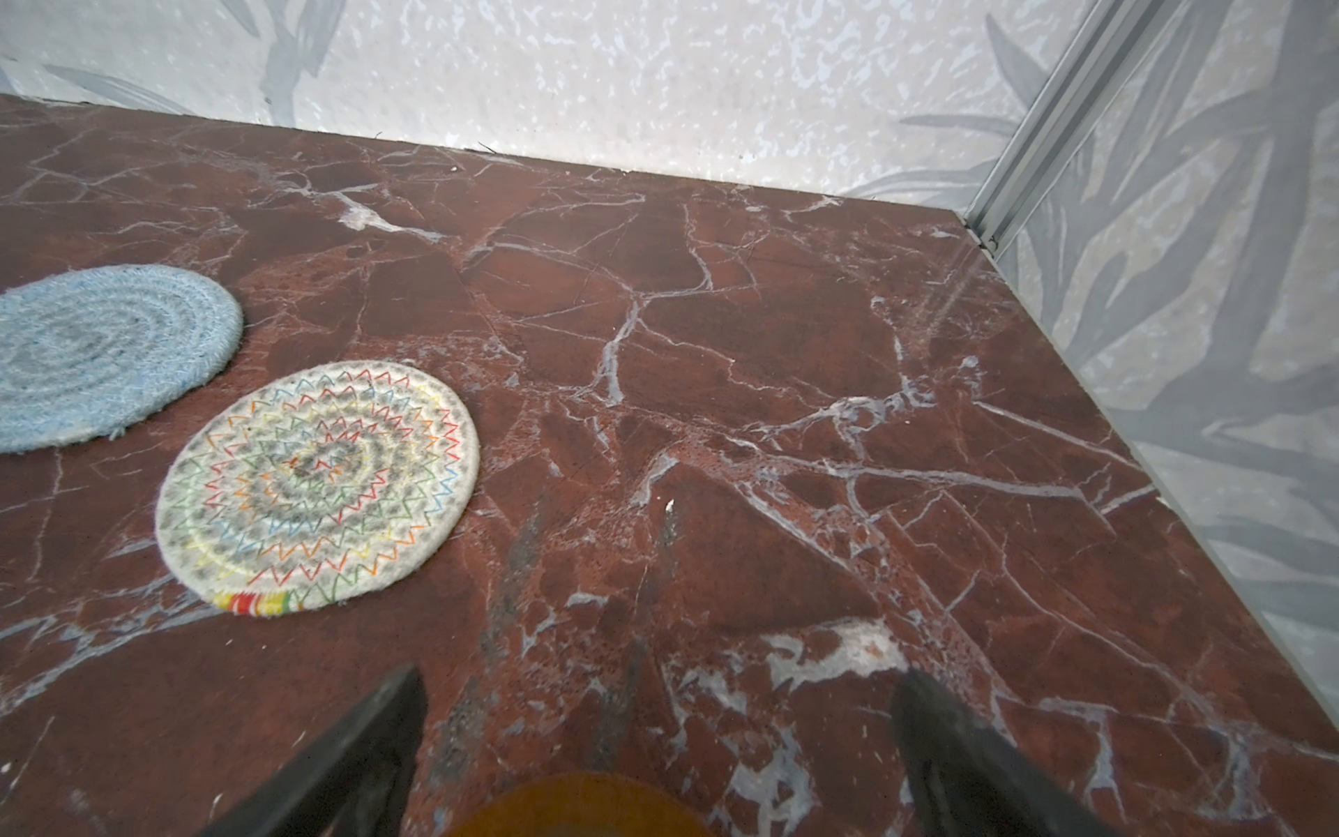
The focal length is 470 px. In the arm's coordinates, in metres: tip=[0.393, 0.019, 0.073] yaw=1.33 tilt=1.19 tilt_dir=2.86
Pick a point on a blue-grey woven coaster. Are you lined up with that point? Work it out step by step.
Blue-grey woven coaster: at (114, 338)
Going straight down, the gripper lands at: (625, 749)
Gap right in the picture ≈ -0.230 m
Gap up in the picture ≈ 0.140 m
Picture right, in the arm's axes = (cos(yaw), sin(yaw)) = (cos(1.33), sin(1.33)) = (0.238, 0.971)
Picture up, in the arm's axes = (-sin(yaw), cos(yaw)) = (-0.971, 0.238)
Move = gap right · picture right + gap up · picture up = -0.230 · (0.238, 0.971) + 0.140 · (-0.971, 0.238) = (-0.191, -0.190) m
Target = tip + move = (0.393, 0.019) + (-0.191, -0.190) = (0.202, -0.171) m
Length of the move = √((-0.191)² + (-0.190)²) = 0.269 m
Lined up (within 0.02 m)? 0.269 ≥ 0.02, so no
